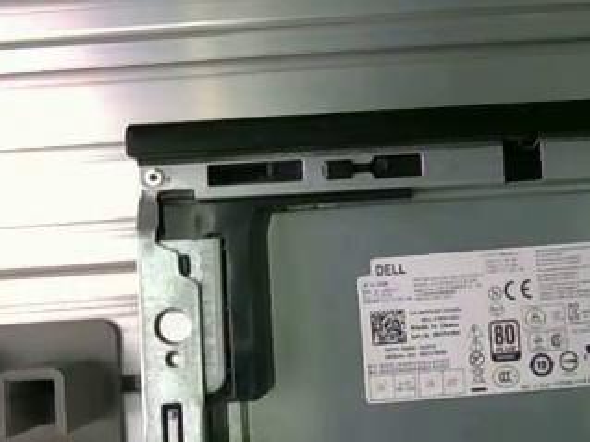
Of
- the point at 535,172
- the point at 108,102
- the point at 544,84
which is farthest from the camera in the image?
the point at 108,102

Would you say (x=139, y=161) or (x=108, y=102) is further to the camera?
(x=108, y=102)

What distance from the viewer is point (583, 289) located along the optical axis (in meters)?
0.207

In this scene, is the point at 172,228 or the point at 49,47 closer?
the point at 172,228

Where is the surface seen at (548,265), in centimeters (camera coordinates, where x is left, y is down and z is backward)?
(-7.5, 1.3, -20.9)

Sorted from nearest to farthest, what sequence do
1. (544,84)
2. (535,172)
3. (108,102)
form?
(535,172), (544,84), (108,102)

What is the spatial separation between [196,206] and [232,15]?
0.678 ft

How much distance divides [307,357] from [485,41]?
0.753ft

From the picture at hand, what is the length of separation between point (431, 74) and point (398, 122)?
0.182 m

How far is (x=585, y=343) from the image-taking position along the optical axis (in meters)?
0.206

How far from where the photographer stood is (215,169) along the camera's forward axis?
213 millimetres

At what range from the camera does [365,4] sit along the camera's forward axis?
1.259 feet

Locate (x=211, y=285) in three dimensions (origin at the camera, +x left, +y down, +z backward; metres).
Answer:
(0.022, 0.018, -0.207)

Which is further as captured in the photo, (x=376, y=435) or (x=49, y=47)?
(x=49, y=47)

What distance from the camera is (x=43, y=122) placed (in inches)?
15.68

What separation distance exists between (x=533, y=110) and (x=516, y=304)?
57 millimetres

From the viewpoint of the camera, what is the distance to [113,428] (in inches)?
14.84

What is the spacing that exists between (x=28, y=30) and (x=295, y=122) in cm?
24.6

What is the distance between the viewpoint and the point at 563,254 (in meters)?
0.209

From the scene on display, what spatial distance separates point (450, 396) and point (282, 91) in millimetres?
218

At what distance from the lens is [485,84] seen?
0.374m

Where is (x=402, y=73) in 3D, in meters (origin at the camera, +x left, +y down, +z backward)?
(-0.056, -0.077, -0.379)

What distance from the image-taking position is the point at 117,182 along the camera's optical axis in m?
0.392
